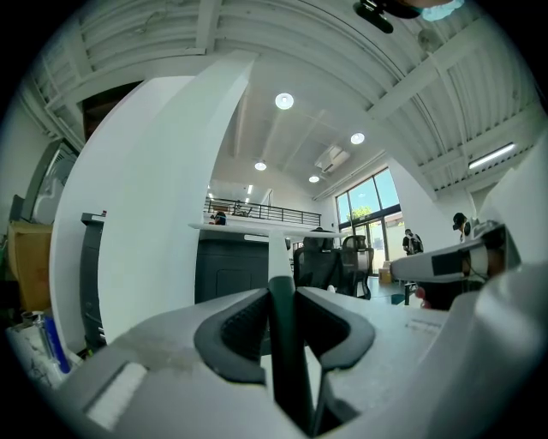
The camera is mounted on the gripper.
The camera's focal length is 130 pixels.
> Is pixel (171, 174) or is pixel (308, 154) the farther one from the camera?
pixel (308, 154)
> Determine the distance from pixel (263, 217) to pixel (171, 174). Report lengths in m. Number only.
5.93
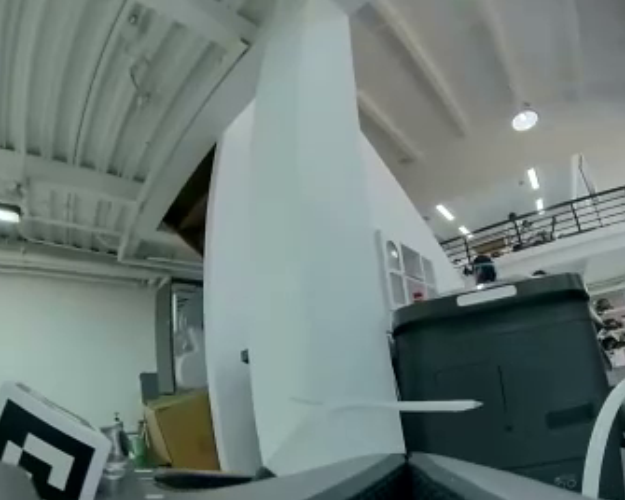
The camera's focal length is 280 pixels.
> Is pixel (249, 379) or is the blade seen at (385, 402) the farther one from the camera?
pixel (249, 379)
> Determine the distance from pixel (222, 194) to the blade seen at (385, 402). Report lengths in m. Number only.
1.41
